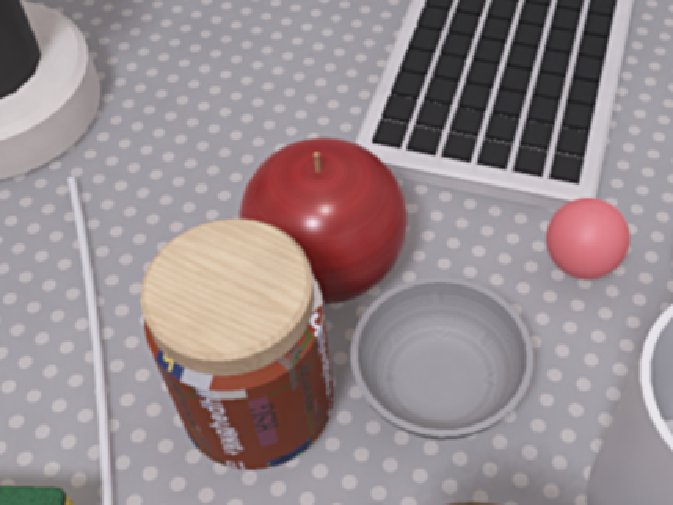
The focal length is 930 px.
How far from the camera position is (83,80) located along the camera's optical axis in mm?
514

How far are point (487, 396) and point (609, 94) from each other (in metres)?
0.197

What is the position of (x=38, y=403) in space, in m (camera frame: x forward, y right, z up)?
(0.431, -0.136, -0.069)

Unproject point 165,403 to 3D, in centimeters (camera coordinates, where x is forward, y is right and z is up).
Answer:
(42.8, -7.8, -6.9)

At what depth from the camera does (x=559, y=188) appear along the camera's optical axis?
47.1cm

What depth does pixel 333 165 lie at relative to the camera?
0.411 meters

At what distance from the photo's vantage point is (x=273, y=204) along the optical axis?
407 mm

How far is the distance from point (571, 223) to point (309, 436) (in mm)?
156

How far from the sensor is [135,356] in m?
0.443

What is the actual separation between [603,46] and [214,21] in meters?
0.236

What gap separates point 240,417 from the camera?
0.358m

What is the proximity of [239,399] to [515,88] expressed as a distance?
0.258m

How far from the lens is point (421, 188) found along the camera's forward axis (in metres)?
0.494

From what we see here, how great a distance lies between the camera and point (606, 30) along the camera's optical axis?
0.534 m
